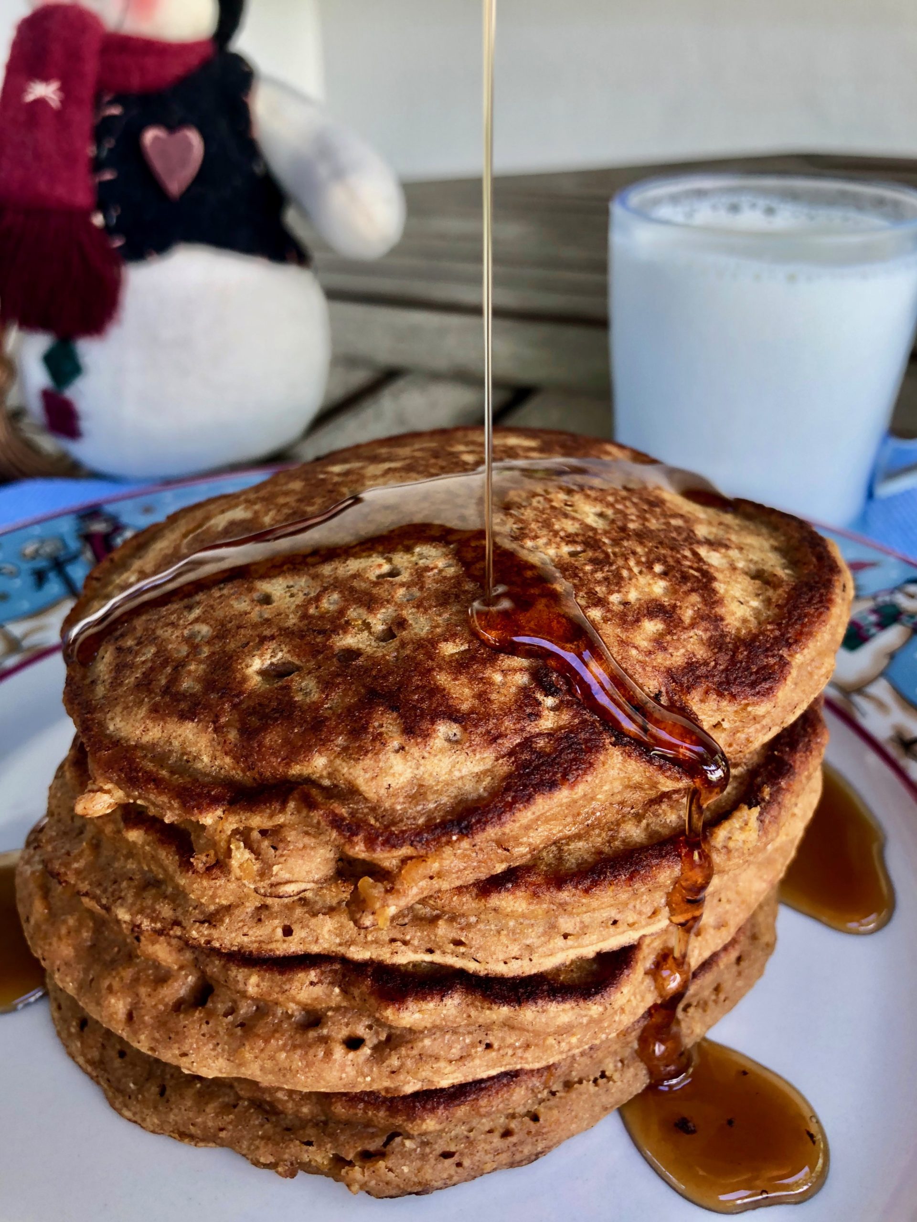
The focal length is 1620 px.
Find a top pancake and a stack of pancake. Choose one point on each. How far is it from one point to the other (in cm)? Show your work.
Top pancake: pixel (413, 673), depth ~ 24.6 cm
Stack of pancake: pixel (416, 820), depth ~ 23.5 cm
Gap across the image ~ 2.1 cm
Depth gap = 24.6 - 23.5 = 1.1 cm
Straight-line distance = sqrt(gap across the image**2 + depth gap**2) = sqrt(2.1**2 + 1.1**2) = 2.4 cm
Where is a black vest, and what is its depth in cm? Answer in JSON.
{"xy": [217, 186], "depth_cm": 38.8}
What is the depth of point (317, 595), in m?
0.261
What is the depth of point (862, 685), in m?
0.336
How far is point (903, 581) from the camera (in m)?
0.353
